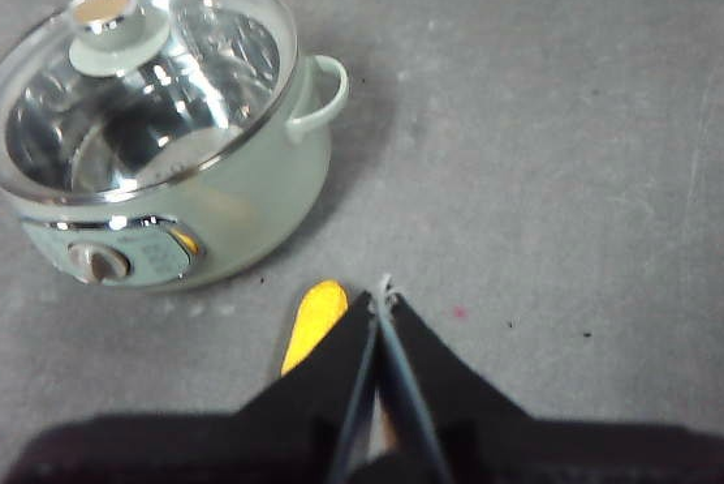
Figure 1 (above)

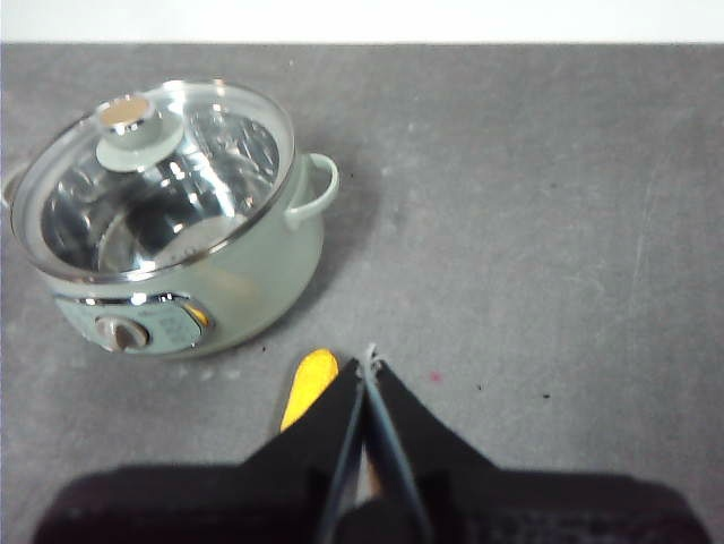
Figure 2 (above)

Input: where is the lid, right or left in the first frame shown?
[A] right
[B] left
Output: B
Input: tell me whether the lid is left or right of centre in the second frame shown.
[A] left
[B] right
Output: A
